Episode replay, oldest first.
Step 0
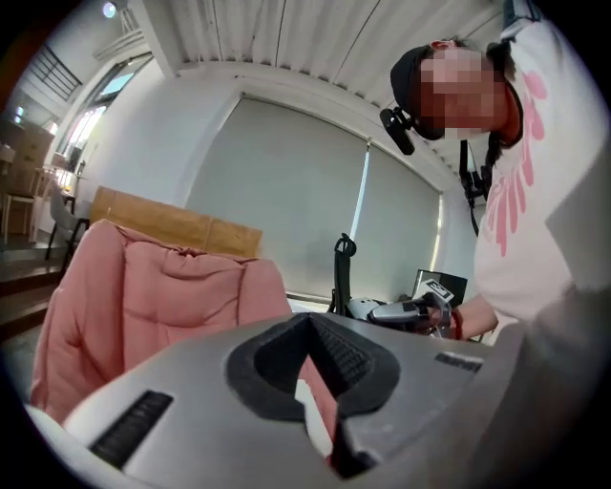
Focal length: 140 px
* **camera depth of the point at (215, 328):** 0.34 metres.
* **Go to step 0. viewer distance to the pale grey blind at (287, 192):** 1.28 metres.
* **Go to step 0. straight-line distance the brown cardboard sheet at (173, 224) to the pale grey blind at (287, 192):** 0.99 metres.
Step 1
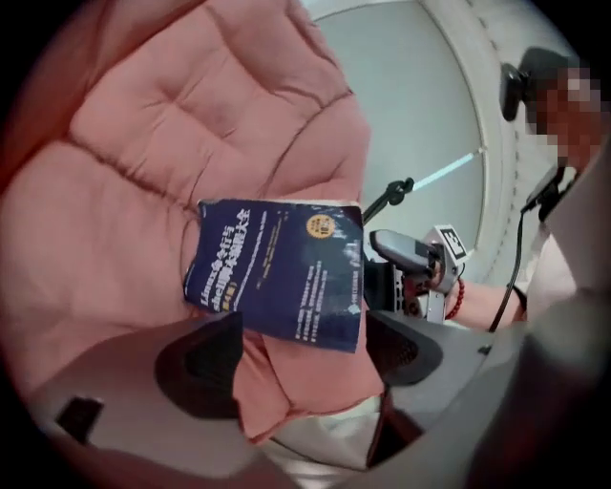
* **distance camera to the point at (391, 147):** 0.97 metres.
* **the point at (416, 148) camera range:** 0.95 metres.
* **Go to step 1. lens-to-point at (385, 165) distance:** 1.07 metres.
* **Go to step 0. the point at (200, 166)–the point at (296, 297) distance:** 1.53 metres.
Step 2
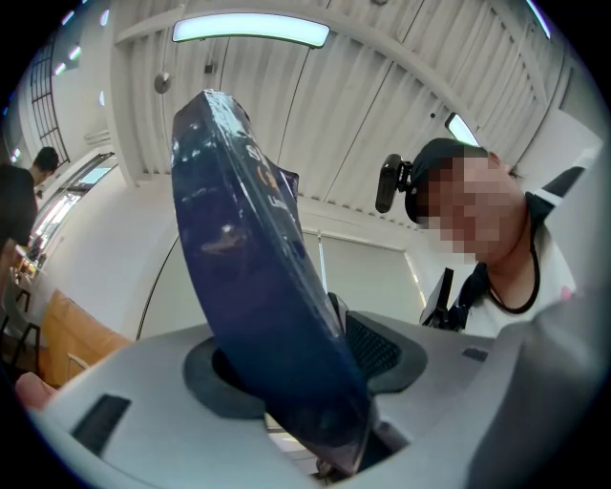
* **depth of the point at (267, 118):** 1.38 metres.
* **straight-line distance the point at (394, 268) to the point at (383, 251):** 0.32 metres.
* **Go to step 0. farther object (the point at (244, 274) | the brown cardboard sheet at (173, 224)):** The brown cardboard sheet at (173, 224).
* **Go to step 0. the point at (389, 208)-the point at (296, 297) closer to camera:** The point at (296, 297).
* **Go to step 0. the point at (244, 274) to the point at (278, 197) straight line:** 0.95 metres.
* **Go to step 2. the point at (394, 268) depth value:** 2.01 metres.
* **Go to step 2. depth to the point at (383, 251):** 2.07 metres.
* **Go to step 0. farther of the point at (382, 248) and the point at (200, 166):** The point at (382, 248).
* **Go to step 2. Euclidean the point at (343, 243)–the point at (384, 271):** 0.78 metres.
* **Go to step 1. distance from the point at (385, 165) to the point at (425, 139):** 0.48 metres.
